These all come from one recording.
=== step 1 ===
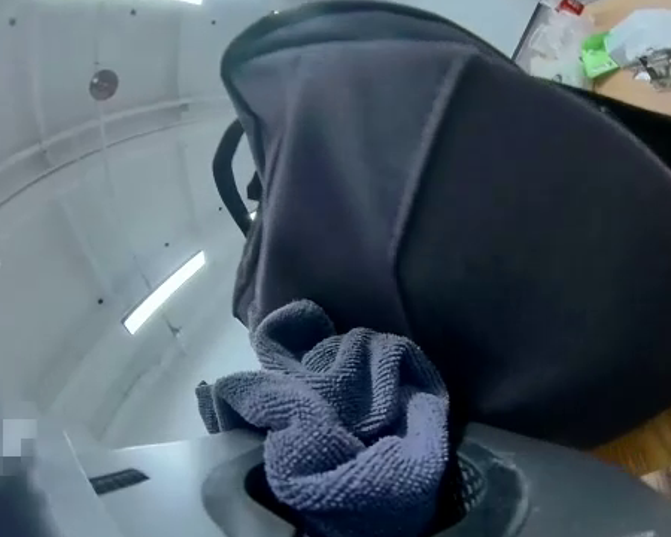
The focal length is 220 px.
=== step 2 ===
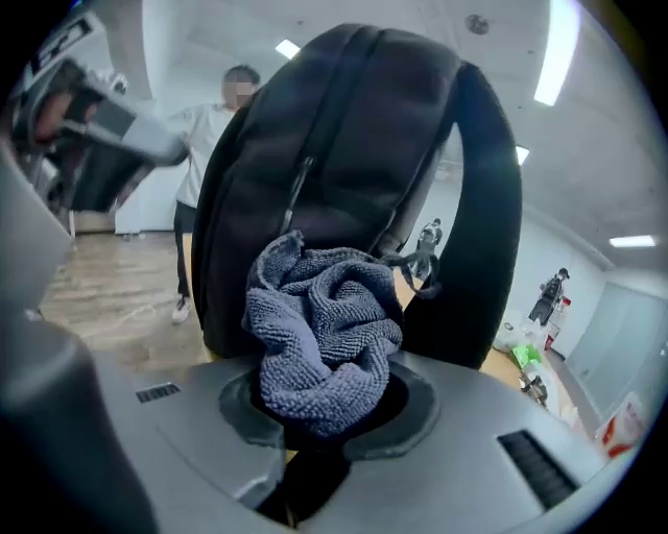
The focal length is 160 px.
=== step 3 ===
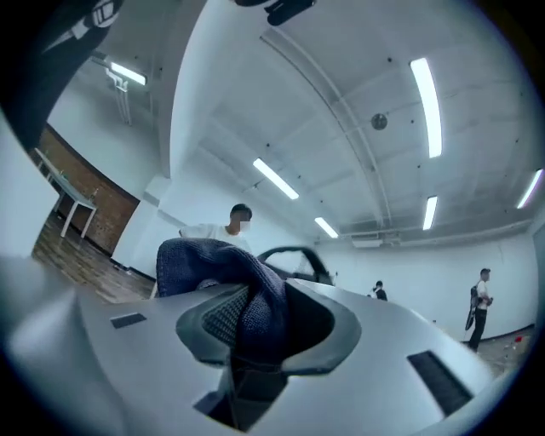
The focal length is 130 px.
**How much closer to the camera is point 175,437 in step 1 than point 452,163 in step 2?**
2.3ft.

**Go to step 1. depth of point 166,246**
~8.7ft.

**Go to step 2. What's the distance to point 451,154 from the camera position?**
~9.0ft.

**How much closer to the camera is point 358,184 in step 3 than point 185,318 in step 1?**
2.0ft.

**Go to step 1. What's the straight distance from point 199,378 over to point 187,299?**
~3.9ft.

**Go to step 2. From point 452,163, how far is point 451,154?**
~0.7ft.

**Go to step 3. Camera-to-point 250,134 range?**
~7.9ft.

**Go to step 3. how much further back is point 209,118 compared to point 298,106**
~1.5ft.

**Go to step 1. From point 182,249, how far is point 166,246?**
~0.9ft.

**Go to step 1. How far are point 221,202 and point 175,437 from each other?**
~11.0ft.

